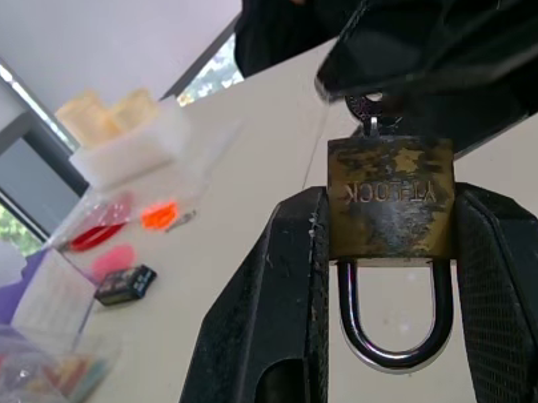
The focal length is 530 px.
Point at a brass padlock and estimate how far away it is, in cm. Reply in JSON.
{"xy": [390, 182], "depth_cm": 9.7}
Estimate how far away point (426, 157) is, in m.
0.10
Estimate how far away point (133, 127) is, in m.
0.64
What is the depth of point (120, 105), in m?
0.66
